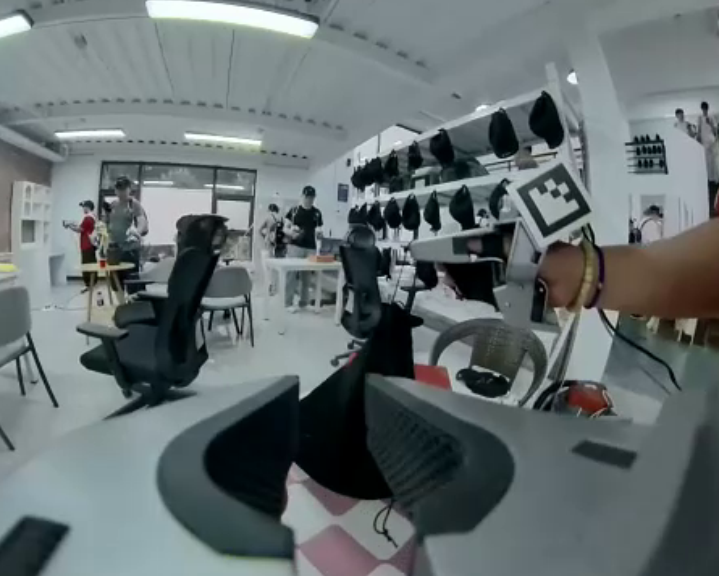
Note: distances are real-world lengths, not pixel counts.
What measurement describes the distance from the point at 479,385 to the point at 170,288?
4.546 ft

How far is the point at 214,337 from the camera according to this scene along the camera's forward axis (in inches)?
86.67

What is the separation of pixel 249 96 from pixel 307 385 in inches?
134.96

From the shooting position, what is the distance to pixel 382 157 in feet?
6.62

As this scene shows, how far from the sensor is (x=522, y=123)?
3.903 ft

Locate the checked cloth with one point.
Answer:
(353,570)

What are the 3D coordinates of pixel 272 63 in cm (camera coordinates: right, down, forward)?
(-86.8, -233.8, 182.5)

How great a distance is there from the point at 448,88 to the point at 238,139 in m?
3.05

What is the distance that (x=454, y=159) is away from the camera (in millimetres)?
1524

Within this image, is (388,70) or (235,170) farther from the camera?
(235,170)

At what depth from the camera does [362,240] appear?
167.7cm

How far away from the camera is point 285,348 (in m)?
2.22

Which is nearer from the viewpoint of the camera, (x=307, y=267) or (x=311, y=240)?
(x=307, y=267)

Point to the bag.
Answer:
(353, 405)

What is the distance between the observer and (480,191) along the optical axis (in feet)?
4.69

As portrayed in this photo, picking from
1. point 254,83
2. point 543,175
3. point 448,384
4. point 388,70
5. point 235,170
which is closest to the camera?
point 543,175

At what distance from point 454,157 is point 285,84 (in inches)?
89.35

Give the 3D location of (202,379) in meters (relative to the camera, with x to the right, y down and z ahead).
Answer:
(-1.105, 0.690, 1.518)

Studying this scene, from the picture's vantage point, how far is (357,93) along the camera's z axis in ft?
8.14
